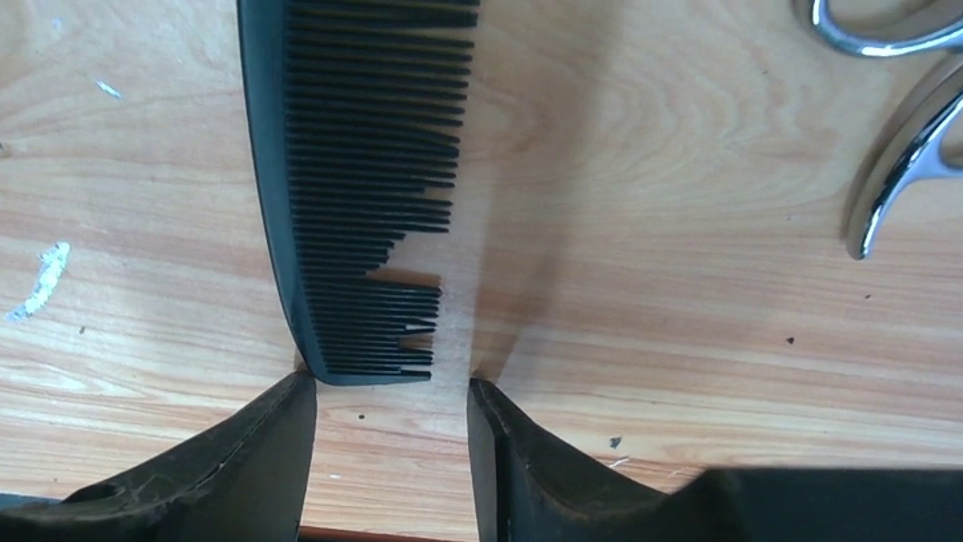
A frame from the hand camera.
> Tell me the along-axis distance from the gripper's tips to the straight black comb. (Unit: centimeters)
~0.6 cm
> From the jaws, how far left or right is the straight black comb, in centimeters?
Left by 0.3 cm
